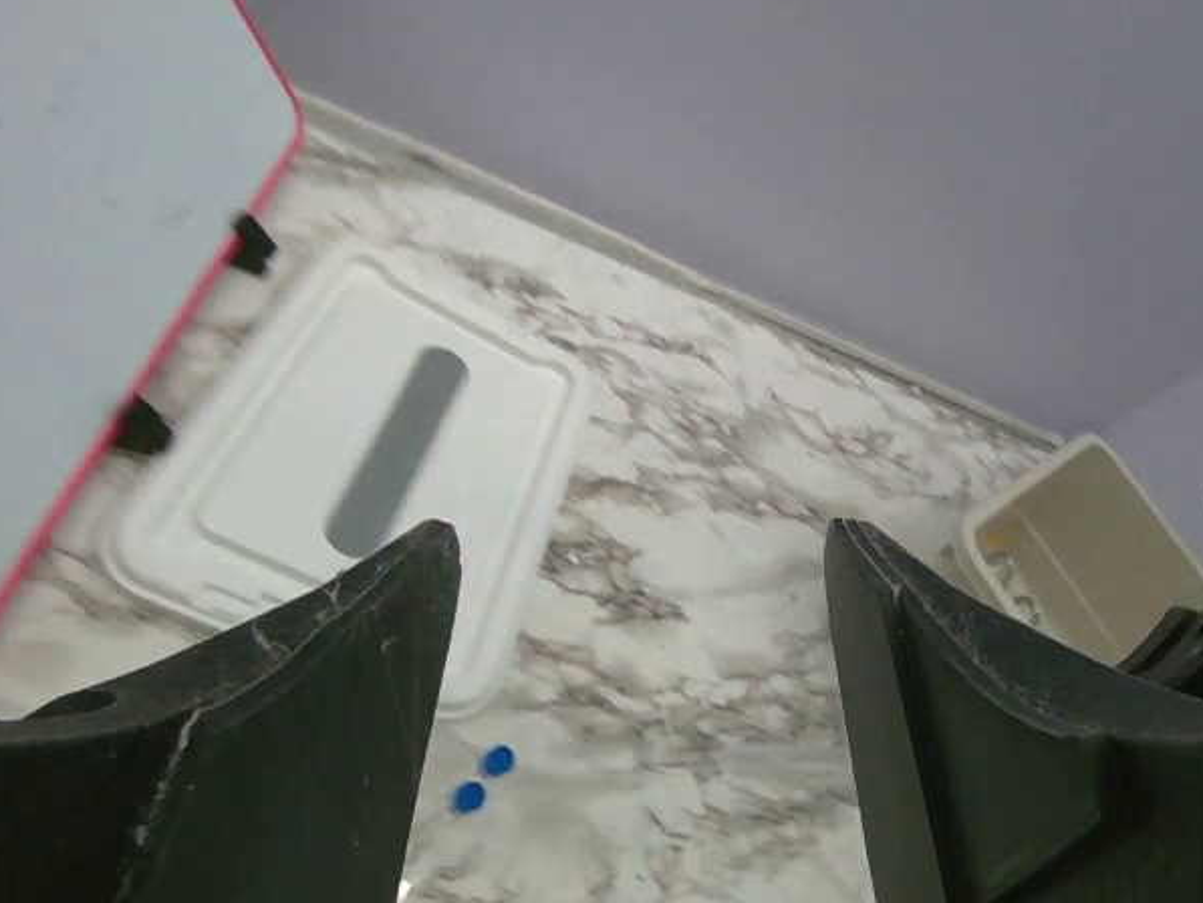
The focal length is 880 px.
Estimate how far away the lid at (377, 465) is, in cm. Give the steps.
Real size ≈ 21.1 cm
Edges: (206, 400), (549, 531)
Size in pixels = sqrt((549 - 206)^2 + (531 - 400)^2) = 367 px
Depth = focal length * real size / size in pixels = 880 * 21.1 / 367 = 50.6 cm
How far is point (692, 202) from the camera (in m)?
0.777
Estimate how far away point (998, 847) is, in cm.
7.4
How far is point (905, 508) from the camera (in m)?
0.805
